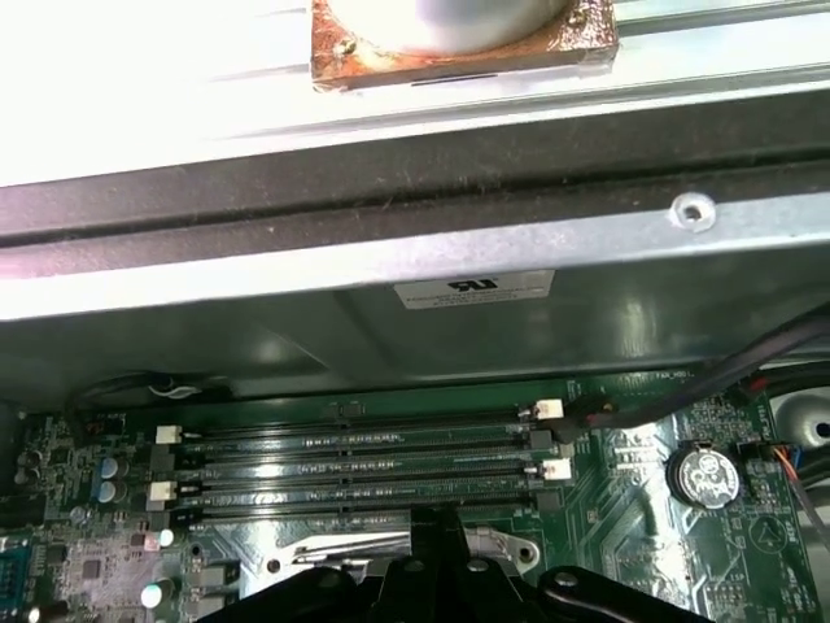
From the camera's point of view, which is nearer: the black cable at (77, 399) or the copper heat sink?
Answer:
the black cable
